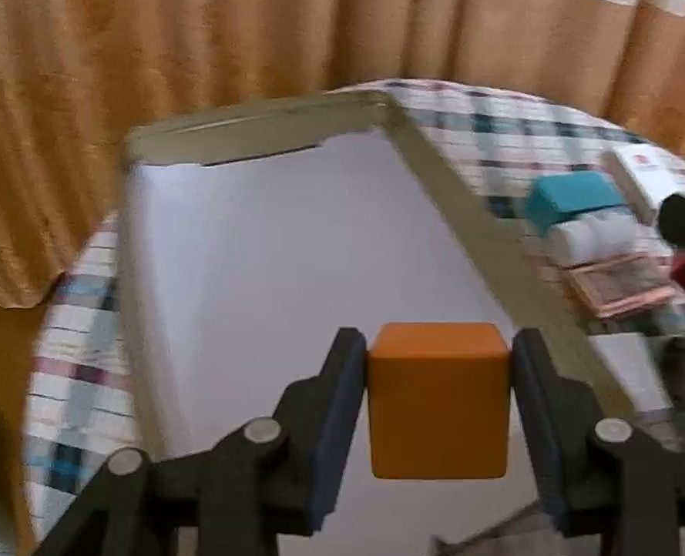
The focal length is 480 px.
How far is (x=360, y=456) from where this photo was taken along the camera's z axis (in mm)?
207

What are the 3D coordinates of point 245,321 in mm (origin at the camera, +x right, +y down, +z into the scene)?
(-53, 24, 251)

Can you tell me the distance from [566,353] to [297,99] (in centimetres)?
24.6

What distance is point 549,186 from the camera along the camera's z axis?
0.303m

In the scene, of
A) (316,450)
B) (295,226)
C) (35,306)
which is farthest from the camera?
(35,306)

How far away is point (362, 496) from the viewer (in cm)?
19.4

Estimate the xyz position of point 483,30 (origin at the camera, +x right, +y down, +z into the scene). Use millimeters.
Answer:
(138, -255, 422)

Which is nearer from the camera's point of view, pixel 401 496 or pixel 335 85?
pixel 401 496

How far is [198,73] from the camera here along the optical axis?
47.3 cm

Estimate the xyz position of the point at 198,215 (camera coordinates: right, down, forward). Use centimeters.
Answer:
(-9.5, -3.8, 29.6)

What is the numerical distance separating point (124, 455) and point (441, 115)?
390mm

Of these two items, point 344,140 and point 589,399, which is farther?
point 344,140

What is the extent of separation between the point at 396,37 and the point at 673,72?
1.337 ft

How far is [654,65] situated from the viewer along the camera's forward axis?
0.427 meters

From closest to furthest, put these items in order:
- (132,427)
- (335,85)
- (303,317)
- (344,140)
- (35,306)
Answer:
(132,427), (303,317), (344,140), (335,85), (35,306)

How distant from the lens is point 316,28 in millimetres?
452

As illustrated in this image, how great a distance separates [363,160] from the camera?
1.119 ft

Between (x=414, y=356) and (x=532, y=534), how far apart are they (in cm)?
14.2

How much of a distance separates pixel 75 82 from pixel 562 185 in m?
0.572

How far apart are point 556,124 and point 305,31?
282 millimetres

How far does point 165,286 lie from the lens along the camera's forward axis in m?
0.256

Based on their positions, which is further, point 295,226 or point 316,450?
point 295,226

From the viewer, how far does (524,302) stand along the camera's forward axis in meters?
0.239
